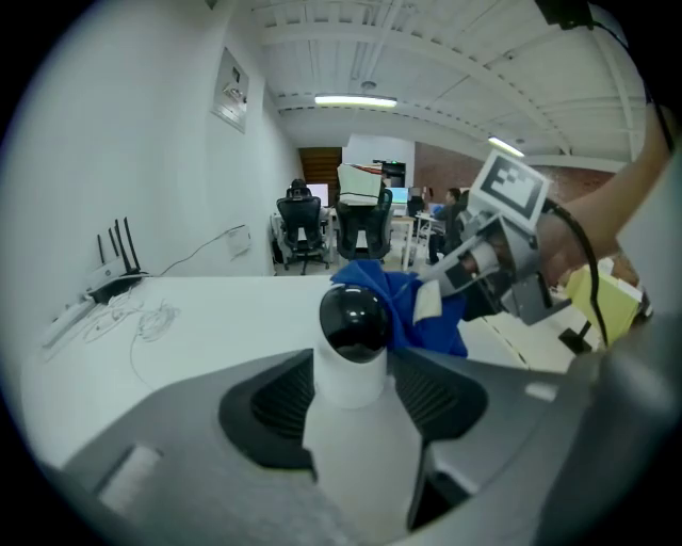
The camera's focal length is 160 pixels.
Point (453, 309) sits 0.14 metres from the camera.
The range from the camera to point (291, 137) is 2.88 metres.
Looking through the camera, point (249, 237) is about 1.21 metres away.
Relative to the camera, point (320, 237) sits at a depth of 1.98 metres.
From the lens, point (405, 212) is about 2.11 metres away.
The range from the camera to point (278, 127) is 2.14 metres.
